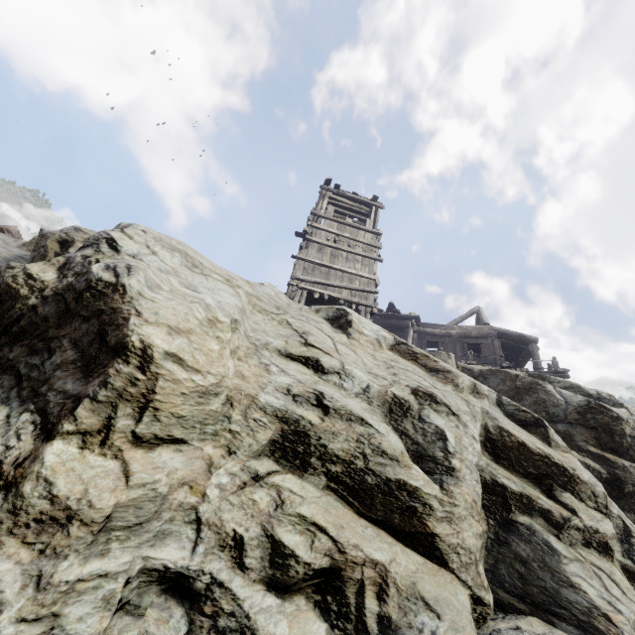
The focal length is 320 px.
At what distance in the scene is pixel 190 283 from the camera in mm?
3027

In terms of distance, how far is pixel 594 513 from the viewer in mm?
4062

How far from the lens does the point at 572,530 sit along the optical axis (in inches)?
150

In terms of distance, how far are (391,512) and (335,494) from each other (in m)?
0.54

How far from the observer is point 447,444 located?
3.34m

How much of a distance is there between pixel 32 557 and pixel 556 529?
5033 millimetres

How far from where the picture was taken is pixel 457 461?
10.8 ft

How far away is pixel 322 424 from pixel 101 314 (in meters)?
1.98

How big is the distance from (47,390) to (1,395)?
1.55 feet

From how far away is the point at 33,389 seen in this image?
2.24 m

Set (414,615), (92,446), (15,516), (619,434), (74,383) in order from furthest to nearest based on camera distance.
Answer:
(619,434) → (414,615) → (74,383) → (92,446) → (15,516)

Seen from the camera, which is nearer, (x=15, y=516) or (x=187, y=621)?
(x=15, y=516)

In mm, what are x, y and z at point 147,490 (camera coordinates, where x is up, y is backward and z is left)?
(-1085, -1989, 1066)

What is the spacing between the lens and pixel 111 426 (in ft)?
6.61

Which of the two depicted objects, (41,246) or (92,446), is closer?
(92,446)

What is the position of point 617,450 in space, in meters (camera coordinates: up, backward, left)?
(-2.54, -6.04, -5.71)

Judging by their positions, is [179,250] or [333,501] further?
[179,250]

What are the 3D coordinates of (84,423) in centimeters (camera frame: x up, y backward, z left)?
(-65, -195, 143)

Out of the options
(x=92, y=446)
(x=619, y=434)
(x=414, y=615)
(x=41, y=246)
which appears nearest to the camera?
(x=92, y=446)

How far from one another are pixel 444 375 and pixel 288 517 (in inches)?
119

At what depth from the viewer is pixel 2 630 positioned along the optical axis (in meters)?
1.41

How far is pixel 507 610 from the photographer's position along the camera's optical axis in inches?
134

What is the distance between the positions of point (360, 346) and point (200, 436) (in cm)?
267
